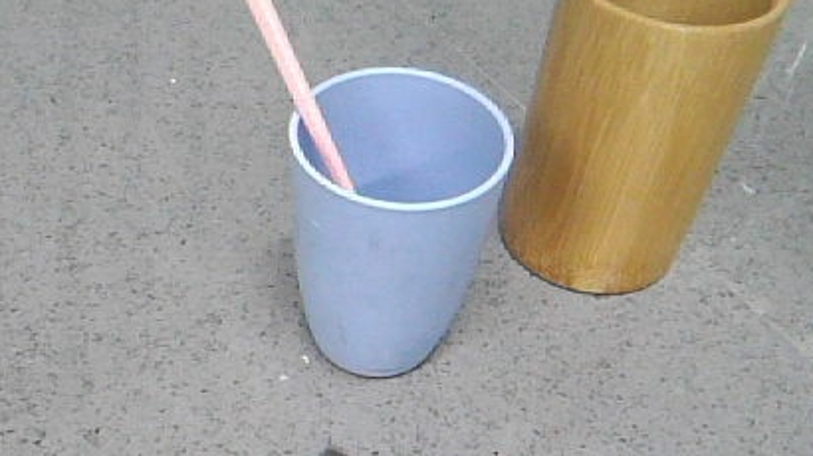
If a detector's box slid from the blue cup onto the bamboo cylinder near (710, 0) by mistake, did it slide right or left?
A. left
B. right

B. right

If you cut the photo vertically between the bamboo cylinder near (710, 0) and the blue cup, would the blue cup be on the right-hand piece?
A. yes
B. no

B. no

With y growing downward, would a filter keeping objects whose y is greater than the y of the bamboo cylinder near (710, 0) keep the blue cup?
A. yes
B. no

A. yes

